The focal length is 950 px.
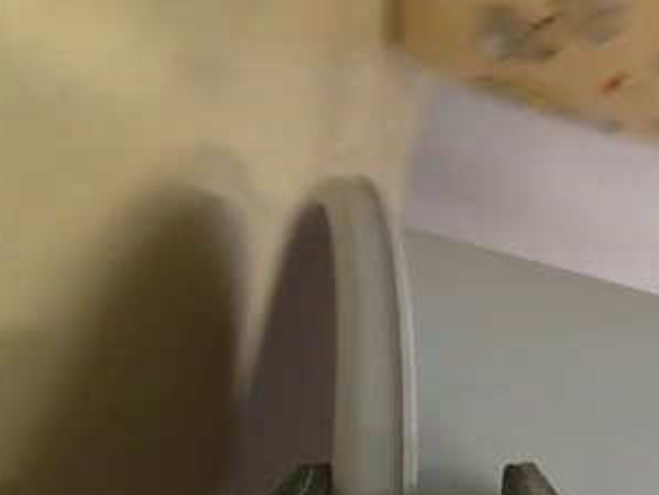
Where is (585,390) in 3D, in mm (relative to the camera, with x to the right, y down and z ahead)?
(47, 26, 167)

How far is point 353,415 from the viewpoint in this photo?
13.7cm

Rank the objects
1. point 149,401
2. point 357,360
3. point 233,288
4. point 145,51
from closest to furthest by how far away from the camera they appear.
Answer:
point 357,360 < point 145,51 < point 149,401 < point 233,288

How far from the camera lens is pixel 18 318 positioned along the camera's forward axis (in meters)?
0.16

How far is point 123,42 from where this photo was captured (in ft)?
0.59

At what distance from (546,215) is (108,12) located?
639mm

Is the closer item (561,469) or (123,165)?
(561,469)

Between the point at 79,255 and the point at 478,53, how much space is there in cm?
30.0

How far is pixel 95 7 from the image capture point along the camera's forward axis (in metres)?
0.17

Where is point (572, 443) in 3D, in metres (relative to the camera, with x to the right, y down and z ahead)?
(0.041, 0.033, 0.155)

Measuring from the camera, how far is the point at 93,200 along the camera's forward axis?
0.596 feet

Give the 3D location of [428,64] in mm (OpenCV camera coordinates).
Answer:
(50, -90, 476)

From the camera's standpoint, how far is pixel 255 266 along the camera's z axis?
1.035ft

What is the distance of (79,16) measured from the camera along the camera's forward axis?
0.529 feet

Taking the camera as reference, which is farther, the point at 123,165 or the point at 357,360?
the point at 123,165

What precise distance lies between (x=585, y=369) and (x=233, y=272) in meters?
0.14

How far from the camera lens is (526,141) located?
0.78 metres

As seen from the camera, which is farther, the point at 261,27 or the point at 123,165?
the point at 261,27

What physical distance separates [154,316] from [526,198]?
0.58m

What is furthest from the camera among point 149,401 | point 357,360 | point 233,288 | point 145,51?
point 233,288

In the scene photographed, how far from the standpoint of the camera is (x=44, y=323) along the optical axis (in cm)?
17.4

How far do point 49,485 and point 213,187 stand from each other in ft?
0.30
